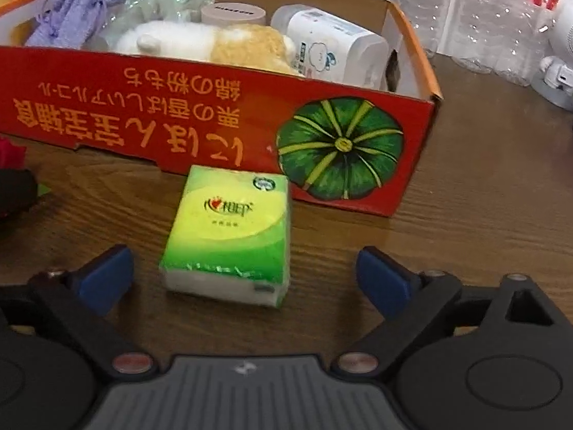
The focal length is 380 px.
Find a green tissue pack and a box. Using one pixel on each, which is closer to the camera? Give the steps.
Green tissue pack: pixel (228, 244), depth ≈ 14.9 cm
Box: pixel (176, 114), depth ≈ 18.5 cm
Compare the depths: 14.9 < 18.5
Answer: green tissue pack
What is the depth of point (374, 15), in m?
0.335
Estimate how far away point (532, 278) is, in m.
0.160
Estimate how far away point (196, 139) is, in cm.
19.2
